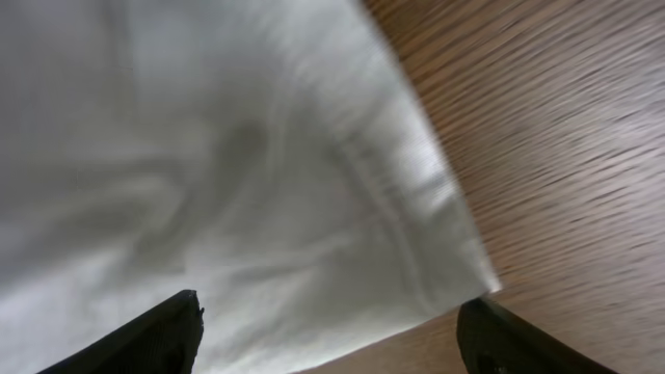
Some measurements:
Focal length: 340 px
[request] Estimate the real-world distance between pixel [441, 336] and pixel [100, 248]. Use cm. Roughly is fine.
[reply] 13 centimetres.
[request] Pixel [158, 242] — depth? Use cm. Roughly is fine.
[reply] 12 centimetres.
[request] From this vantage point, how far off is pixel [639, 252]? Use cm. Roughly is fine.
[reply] 9 centimetres.
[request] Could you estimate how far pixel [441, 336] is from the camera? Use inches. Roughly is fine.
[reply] 5 inches.
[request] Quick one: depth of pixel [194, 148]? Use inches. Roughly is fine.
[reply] 4 inches.
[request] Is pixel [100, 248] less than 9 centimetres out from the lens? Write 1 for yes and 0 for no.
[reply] 0
